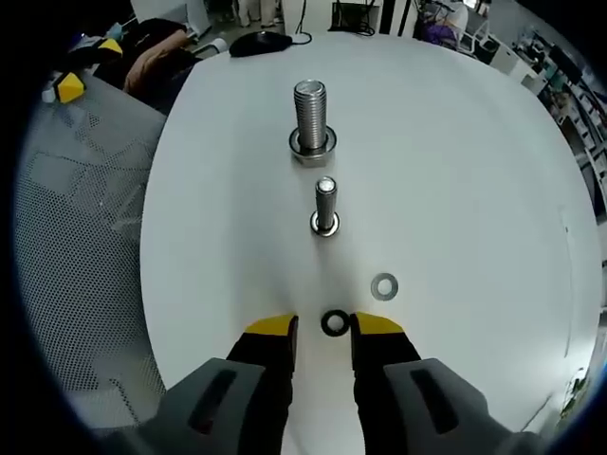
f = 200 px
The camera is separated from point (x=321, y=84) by 9.7 cm.
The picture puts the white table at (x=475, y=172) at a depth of 15.7 cm.
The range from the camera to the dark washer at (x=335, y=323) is 12.5 cm.
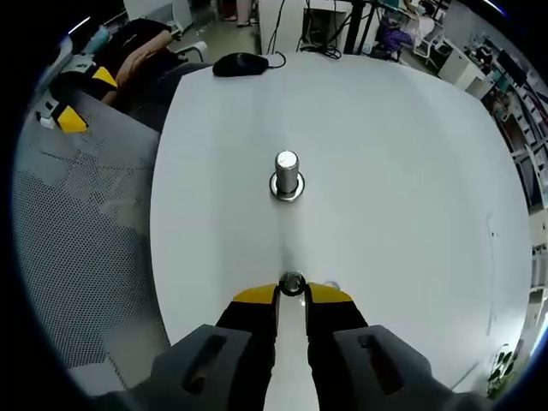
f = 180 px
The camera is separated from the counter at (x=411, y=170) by 21.5 cm.
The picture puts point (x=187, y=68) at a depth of 52.6 cm.
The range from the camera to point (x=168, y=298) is 16.5 cm.
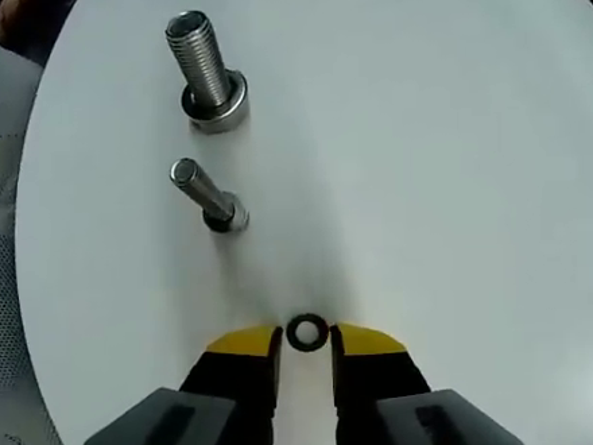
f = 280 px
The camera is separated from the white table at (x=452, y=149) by 14.7 cm.
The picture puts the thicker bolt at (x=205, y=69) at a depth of 10.3 cm.
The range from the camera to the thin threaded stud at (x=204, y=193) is 8.6 cm.
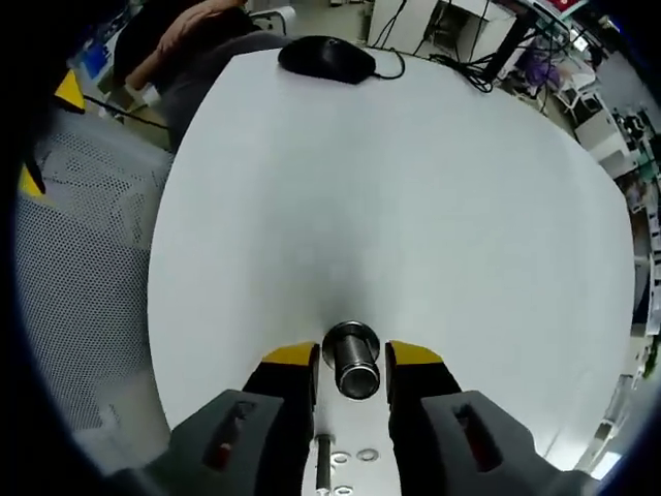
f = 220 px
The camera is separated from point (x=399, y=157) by 17.4 cm.
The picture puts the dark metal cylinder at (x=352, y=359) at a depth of 8.5 cm.
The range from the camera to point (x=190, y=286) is 14.8 cm.
